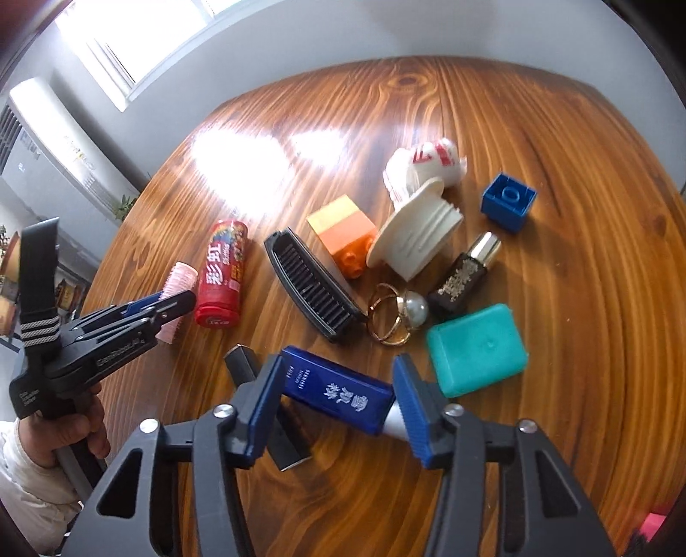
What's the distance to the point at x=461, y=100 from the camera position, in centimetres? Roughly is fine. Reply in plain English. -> The point at x=461, y=100 lies at roughly 24 centimetres from the camera.
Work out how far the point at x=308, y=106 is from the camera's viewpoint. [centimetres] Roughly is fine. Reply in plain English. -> Measured from the camera, the point at x=308, y=106 is 34 centimetres away.
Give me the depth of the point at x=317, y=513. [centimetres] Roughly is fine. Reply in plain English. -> The point at x=317, y=513 sits 11 centimetres from the camera.
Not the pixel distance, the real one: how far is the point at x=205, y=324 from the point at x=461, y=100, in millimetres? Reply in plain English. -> The point at x=205, y=324 and the point at x=461, y=100 are 378 millimetres apart.
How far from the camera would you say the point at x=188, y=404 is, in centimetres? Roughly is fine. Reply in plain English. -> From where the picture was taken, the point at x=188, y=404 is about 17 centimetres away.
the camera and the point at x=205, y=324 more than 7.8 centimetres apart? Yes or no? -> Yes
